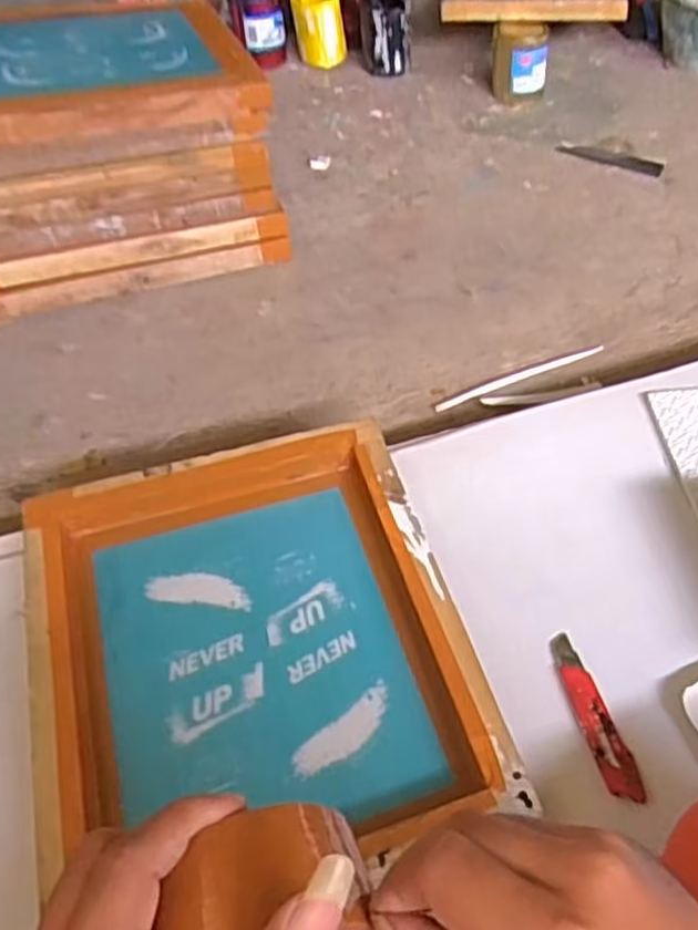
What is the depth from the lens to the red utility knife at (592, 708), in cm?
76.4
